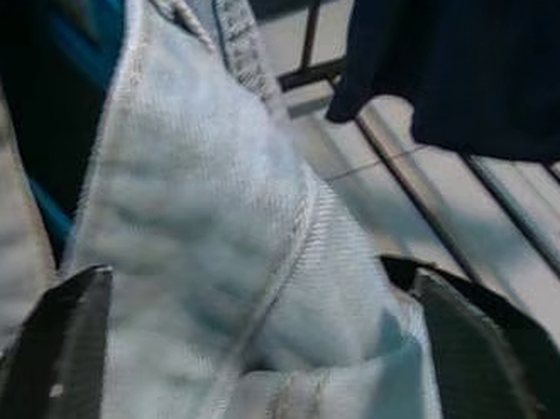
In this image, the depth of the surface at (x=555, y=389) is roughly 8.3 centimetres.
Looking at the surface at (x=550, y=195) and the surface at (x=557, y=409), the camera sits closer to the surface at (x=557, y=409).
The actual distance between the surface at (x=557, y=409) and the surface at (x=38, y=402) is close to 5.8 centimetres.
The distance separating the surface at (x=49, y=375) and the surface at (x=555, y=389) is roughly 5.8 centimetres.
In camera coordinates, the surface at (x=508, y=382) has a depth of 8.6 centimetres.
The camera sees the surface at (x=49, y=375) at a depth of 7.9 centimetres.
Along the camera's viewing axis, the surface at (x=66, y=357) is 8.2 centimetres out.
